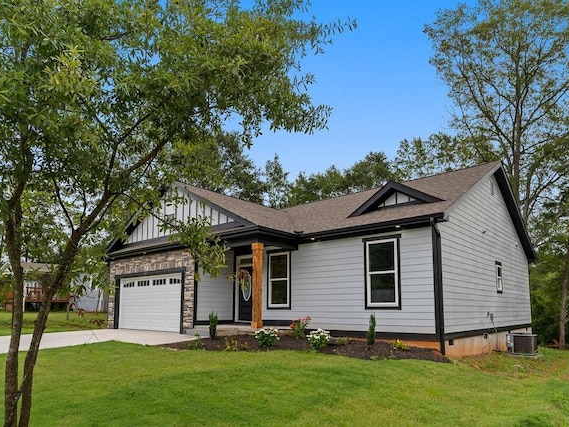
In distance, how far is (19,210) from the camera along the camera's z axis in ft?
12.7

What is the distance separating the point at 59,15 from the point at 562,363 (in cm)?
1212

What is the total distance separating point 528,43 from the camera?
68.2ft

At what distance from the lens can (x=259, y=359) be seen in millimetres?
8092

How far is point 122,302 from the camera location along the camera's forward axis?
54.6ft

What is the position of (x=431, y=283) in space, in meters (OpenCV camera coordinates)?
(3.29, 1.57, 10.00)

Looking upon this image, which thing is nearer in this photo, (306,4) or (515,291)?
(306,4)

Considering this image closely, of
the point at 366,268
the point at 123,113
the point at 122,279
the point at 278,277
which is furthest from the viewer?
the point at 122,279

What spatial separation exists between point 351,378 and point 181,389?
2.41 meters

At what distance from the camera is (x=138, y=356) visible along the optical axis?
8.86m

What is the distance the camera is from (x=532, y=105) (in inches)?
863

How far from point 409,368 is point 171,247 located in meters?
9.27

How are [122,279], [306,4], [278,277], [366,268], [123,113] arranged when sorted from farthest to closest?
1. [122,279]
2. [278,277]
3. [366,268]
4. [306,4]
5. [123,113]

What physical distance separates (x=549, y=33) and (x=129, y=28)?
22290 mm

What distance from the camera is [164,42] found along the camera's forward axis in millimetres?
3678

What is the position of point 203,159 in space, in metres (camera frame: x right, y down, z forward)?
(-0.88, -0.59, 4.91)

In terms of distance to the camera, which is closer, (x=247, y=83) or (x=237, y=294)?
(x=247, y=83)

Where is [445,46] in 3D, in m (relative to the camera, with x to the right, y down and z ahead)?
(8.24, -8.55, 22.88)

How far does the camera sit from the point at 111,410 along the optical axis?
517 centimetres

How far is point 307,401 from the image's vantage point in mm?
5548

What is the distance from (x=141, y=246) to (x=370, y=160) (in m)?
20.4

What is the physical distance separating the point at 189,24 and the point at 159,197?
1.71 meters

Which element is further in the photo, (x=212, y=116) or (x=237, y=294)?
(x=237, y=294)
